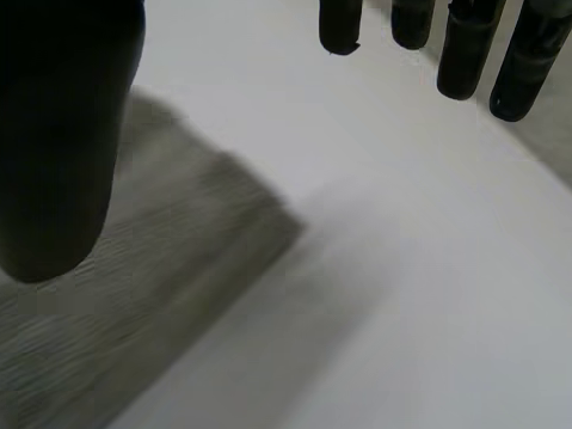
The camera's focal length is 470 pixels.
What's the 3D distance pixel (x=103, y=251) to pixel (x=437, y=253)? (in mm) Around 244 mm.
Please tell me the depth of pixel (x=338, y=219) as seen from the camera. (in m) Around 0.341 m.
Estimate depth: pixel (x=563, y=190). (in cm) Around 56.0 cm.
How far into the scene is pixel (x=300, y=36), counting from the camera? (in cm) Around 51.7 cm.
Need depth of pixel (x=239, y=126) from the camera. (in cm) Around 37.0 cm.
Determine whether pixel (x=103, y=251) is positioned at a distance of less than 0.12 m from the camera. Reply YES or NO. NO.
